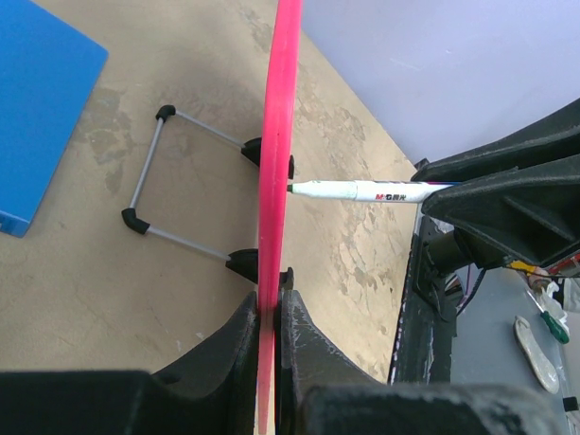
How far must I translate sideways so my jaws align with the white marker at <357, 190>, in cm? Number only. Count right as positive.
+3.5
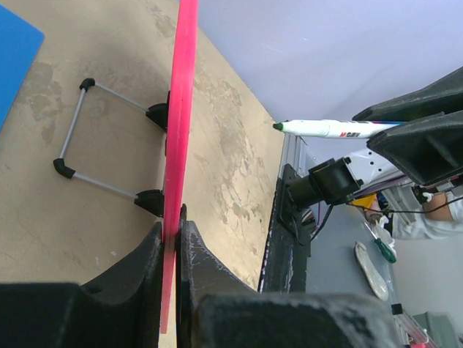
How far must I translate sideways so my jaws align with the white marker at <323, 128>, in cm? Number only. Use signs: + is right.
+7.6
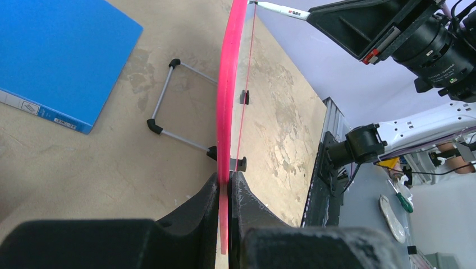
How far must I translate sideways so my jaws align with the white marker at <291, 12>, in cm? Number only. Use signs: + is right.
+6.8
